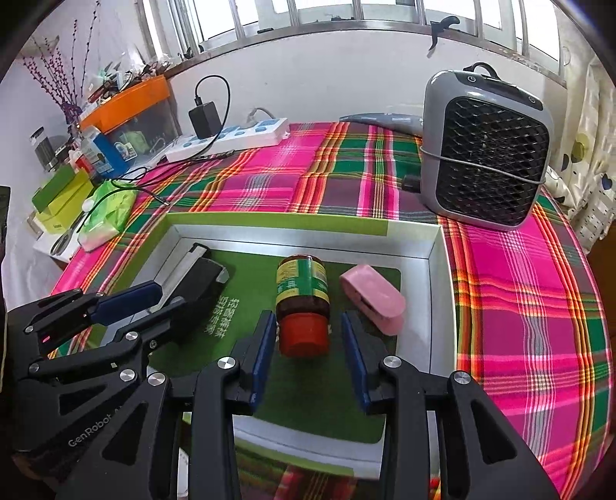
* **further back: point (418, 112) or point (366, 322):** Point (418, 112)
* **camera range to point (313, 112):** 48.5cm
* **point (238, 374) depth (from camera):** 7.5cm
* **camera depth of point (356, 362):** 8.2cm
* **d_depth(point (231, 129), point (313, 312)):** 25.5cm
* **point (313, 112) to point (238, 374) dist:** 56.4cm
